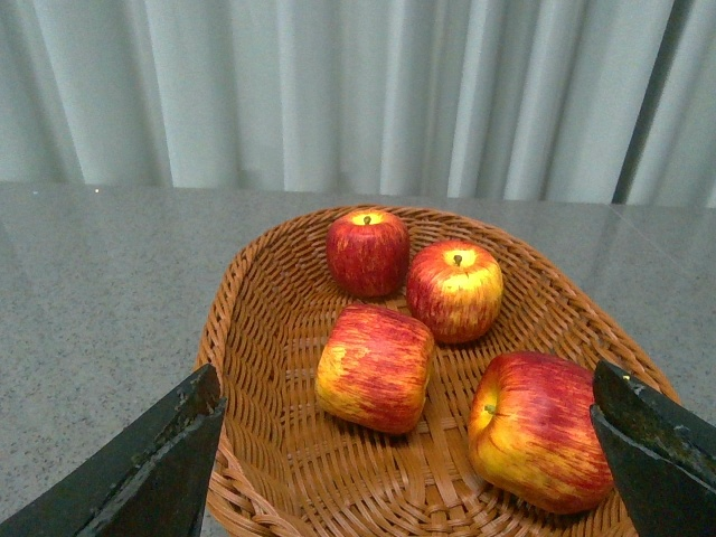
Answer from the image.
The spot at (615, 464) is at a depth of 0.091 m.
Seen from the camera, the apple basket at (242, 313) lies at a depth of 0.296 m.
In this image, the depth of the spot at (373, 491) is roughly 0.227 m.
